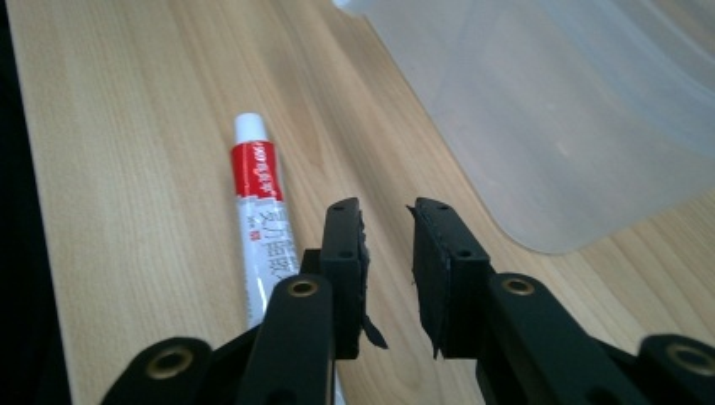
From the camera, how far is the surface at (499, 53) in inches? Roughly 8.7 in.
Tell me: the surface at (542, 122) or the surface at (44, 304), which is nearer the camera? That would be the surface at (44, 304).
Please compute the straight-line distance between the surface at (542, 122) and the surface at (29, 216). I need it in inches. Approximately 10.1 in.
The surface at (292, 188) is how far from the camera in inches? 6.8 in, roughly.
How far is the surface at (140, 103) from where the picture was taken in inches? Maybe 7.4 in.
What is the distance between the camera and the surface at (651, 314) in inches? Looks like 6.4 in.
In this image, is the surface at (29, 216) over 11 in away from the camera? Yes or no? no
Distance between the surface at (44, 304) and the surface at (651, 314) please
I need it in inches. Roughly 10.2 in in a straight line.
